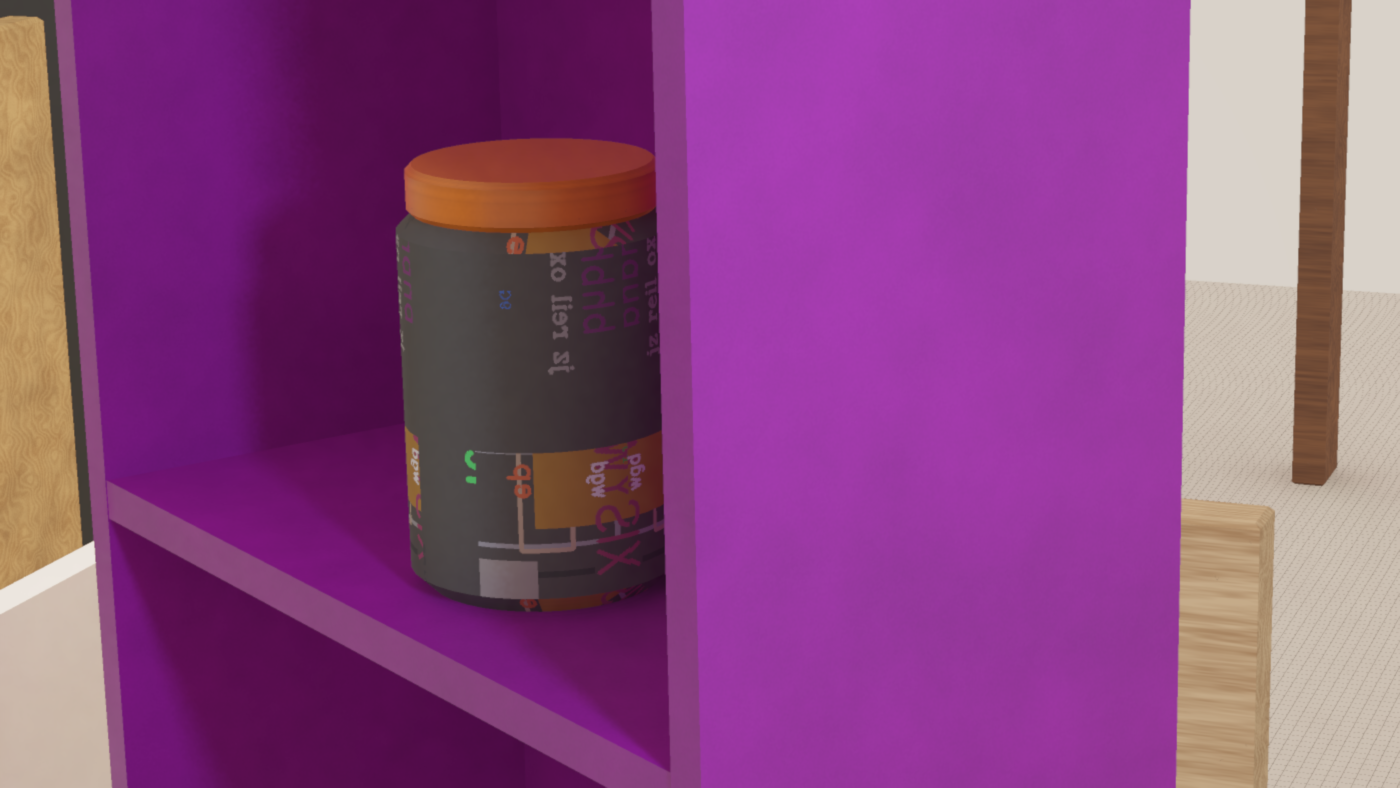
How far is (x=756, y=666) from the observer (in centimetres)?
80.9

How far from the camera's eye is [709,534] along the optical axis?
792mm

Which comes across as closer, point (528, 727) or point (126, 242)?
point (528, 727)

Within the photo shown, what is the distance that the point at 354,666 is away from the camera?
1.169 meters

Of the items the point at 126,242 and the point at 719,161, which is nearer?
the point at 719,161

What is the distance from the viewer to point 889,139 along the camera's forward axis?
31.49 inches

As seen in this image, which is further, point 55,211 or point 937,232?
point 55,211

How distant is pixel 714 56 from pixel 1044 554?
7.20 inches

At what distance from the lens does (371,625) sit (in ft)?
3.103

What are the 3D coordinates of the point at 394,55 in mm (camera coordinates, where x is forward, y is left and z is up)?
(1128, 110, 121)

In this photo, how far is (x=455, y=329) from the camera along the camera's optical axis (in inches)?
36.43

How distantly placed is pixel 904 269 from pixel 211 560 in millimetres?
320

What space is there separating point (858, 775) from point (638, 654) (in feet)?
0.318

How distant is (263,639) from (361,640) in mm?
200

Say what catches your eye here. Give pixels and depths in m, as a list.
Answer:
- jar (533, 372): 0.922 m

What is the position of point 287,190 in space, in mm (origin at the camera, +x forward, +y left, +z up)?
(1114, 146, 72)

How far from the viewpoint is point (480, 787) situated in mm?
1213

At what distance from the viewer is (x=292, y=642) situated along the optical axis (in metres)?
1.152
